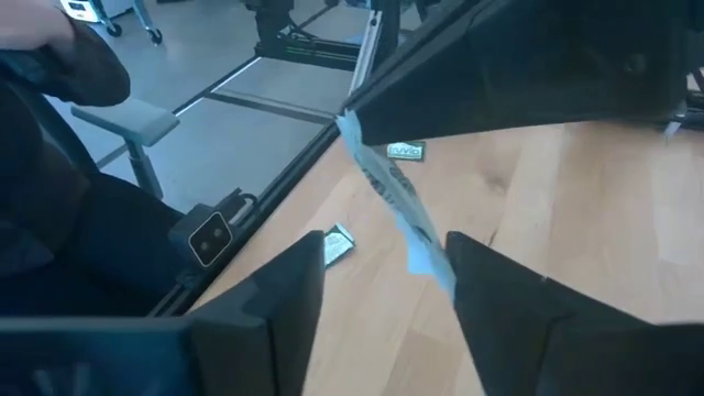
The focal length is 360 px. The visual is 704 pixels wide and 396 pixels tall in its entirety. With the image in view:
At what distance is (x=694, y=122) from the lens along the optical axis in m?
0.46

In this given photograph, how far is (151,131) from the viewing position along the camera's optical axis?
1.915 ft

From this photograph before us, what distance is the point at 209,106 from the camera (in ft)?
7.17

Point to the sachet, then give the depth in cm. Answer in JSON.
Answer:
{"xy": [350, 119], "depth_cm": 9.9}

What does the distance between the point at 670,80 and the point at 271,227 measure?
35.6cm

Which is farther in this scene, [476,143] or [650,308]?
[476,143]

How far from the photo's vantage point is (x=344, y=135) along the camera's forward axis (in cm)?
10.2

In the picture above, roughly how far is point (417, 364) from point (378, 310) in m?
0.05

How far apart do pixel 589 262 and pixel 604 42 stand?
0.31 meters

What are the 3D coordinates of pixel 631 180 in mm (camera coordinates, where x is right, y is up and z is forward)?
(325, 17, 408)

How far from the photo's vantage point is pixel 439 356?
0.28m

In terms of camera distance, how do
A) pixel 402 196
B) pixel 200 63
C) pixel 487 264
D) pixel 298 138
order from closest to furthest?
1. pixel 487 264
2. pixel 402 196
3. pixel 298 138
4. pixel 200 63

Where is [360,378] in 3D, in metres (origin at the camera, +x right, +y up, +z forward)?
(0.007, -0.141, 0.274)

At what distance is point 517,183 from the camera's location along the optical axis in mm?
418

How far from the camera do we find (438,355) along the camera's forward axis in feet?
0.93

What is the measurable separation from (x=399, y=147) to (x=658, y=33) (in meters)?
0.39

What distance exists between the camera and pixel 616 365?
47 mm
